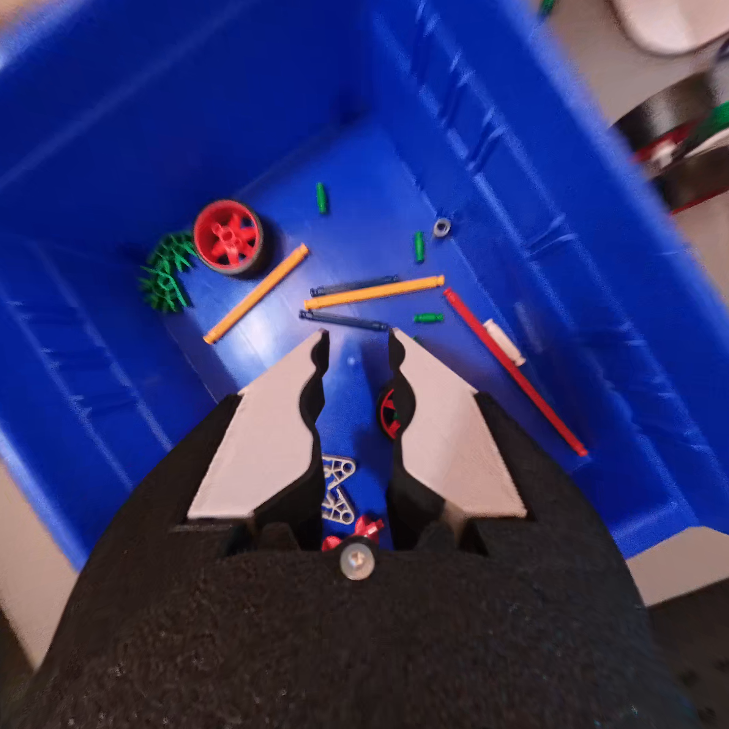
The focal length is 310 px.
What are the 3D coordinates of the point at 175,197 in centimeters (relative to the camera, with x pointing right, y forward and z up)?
(-10.6, 17.1, 9.4)

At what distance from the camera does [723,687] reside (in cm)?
17.6

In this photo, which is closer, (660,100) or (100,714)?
(100,714)

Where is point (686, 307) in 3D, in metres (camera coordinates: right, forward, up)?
(0.097, 0.093, 0.017)

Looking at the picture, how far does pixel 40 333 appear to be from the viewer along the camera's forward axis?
0.130 m

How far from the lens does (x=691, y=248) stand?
0.183m

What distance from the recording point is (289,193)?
0.190 meters

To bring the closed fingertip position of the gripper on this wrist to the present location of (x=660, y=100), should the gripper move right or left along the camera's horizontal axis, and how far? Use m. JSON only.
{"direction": "right", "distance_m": 0.138}

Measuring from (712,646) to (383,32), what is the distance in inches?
14.40

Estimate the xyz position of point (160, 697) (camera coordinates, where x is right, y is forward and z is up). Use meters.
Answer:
(-0.025, 0.038, -0.042)

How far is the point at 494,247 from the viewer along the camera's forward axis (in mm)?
155

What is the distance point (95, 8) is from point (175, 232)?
0.105 meters

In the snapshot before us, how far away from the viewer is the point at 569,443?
0.606ft

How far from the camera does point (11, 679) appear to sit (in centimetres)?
22.5

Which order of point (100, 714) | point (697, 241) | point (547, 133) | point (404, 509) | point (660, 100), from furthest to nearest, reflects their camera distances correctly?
point (697, 241) > point (660, 100) > point (547, 133) > point (404, 509) > point (100, 714)

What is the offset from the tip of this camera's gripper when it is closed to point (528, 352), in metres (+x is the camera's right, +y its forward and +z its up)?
(0.098, 0.032, -0.008)

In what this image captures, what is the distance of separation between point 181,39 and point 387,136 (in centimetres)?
11.0

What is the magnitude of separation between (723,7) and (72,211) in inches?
14.39

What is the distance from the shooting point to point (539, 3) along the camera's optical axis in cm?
17.9

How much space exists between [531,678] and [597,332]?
0.128 meters

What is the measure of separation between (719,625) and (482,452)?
245mm

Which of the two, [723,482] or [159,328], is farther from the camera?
[159,328]

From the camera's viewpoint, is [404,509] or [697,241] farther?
[697,241]

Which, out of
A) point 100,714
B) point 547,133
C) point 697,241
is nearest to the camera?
point 100,714

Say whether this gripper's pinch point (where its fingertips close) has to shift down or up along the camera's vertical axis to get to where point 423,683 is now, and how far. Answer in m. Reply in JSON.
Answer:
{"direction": "down", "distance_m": 0.056}

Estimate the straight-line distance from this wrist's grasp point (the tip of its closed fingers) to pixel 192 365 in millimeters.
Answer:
122

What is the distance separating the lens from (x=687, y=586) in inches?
7.67
